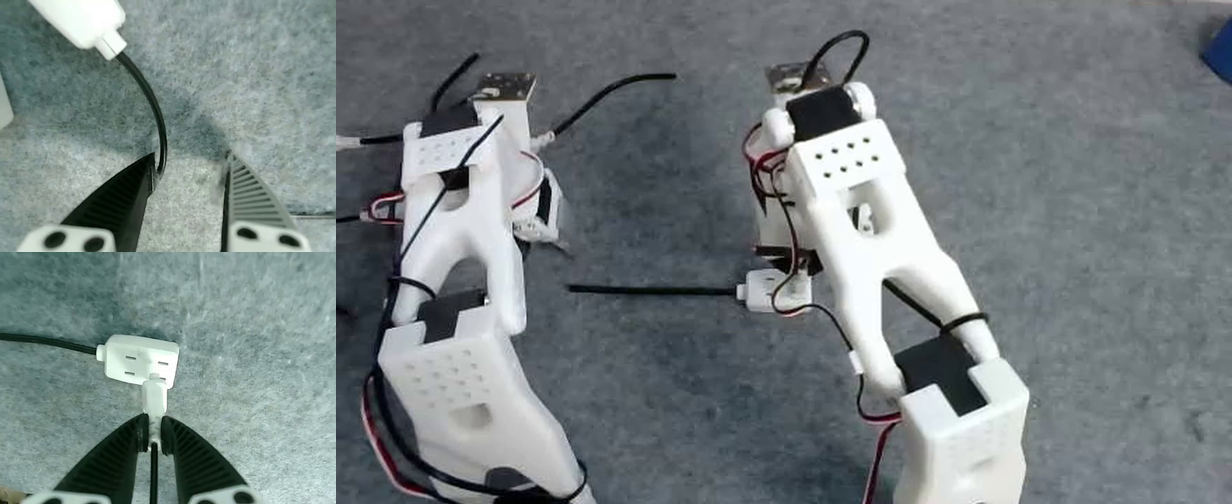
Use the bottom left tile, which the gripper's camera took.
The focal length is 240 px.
how far away is the spot at pixel x=252, y=355 from the small white two-prong plug at x=154, y=399
I need it in centimeters.
8.4
Is the spot at pixel x=174, y=302 or the small white two-prong plug at x=154, y=399 the nearer one?
small white two-prong plug at x=154, y=399
How far does the white outlet block at x=140, y=359 lie from the point of view of this shot, in centimeters?
15.9
